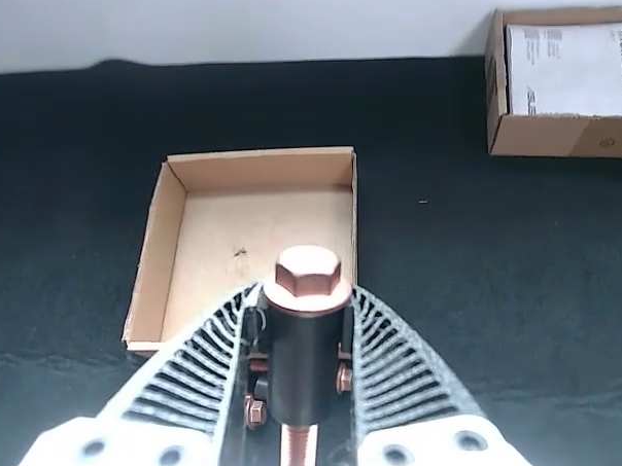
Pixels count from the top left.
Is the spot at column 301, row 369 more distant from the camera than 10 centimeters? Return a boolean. true
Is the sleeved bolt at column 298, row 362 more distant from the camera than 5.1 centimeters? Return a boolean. true
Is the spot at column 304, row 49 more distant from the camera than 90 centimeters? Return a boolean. false
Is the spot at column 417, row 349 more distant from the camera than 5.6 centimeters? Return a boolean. true
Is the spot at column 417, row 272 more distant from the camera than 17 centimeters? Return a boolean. true
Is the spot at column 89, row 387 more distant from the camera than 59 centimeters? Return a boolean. false
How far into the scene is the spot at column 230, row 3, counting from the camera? 41.5 centimeters
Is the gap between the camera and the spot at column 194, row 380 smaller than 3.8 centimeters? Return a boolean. false
